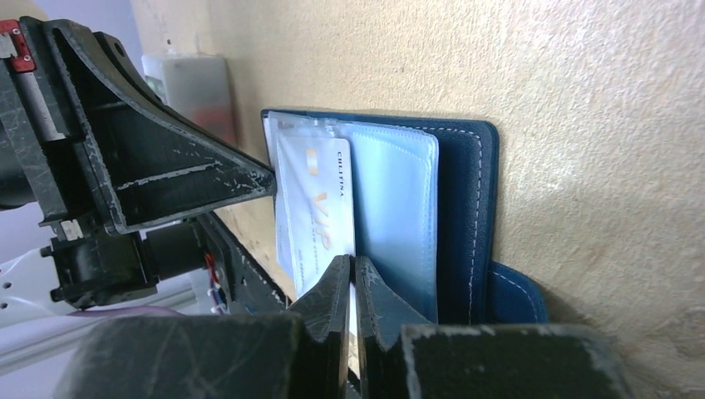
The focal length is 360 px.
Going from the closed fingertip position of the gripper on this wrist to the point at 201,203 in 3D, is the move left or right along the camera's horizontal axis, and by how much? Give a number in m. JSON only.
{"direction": "left", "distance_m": 0.086}

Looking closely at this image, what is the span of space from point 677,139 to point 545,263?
1.59 inches

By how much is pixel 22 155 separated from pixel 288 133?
11.4 cm

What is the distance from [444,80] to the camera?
0.104 m

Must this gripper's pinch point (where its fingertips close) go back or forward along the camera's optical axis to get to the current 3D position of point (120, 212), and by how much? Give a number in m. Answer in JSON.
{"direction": "forward", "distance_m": 0.031}

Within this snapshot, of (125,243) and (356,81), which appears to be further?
(125,243)

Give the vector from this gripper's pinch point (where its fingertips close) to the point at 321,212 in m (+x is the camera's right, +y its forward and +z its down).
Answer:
(-0.016, 0.020, -0.023)

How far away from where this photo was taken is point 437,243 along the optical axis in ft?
0.385

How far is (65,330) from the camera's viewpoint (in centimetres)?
63.3

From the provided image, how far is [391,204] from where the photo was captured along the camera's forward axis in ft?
0.408

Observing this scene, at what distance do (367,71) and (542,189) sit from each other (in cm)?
7.5

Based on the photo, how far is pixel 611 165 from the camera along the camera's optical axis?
75 millimetres

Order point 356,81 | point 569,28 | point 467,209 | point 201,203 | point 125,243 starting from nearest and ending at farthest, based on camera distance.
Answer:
1. point 569,28
2. point 467,209
3. point 356,81
4. point 201,203
5. point 125,243

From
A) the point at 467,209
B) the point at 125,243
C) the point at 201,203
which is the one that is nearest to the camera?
the point at 467,209

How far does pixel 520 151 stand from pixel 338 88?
3.28 inches

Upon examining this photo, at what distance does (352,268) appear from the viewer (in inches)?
5.28

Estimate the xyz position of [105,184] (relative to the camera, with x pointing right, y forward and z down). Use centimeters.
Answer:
(-12.4, 17.4, -1.0)

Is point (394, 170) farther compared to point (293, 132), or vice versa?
point (293, 132)

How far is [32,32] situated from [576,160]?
20.7 cm

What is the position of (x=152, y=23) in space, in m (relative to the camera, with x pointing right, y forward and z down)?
(-0.251, 0.433, -0.220)

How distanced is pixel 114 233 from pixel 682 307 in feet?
0.717

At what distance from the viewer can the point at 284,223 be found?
0.686ft

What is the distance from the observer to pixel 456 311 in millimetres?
116

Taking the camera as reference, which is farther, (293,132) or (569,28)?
(293,132)

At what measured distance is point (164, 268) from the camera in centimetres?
41.3

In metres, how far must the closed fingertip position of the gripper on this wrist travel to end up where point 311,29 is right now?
0.103

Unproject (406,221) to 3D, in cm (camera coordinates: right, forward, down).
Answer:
(1.6, 11.9, 0.6)
